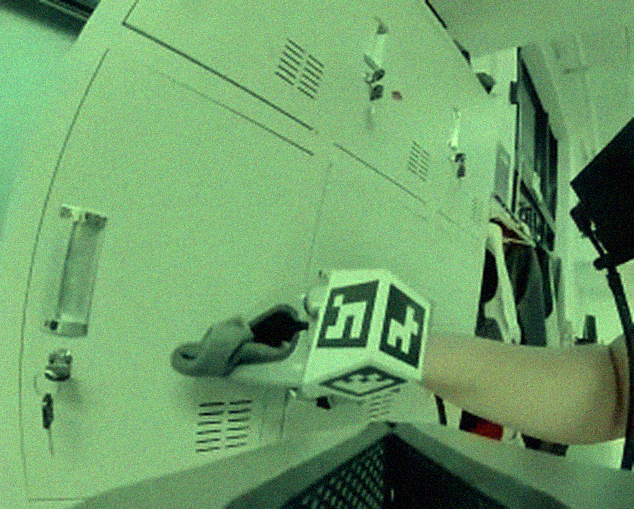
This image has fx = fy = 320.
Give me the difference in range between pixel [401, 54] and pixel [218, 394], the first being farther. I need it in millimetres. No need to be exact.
about 191 mm

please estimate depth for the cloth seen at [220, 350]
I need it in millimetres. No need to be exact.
about 288 mm

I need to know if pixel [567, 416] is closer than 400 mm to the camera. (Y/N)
Y

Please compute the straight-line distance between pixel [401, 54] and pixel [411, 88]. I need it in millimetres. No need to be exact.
about 68 mm

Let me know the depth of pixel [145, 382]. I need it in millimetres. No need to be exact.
about 302 mm

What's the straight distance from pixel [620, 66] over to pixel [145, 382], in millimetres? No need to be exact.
about 6187 mm

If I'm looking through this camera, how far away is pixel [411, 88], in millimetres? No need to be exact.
about 562 mm

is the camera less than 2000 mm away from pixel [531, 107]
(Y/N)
N

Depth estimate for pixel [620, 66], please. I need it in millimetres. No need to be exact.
about 3113 mm

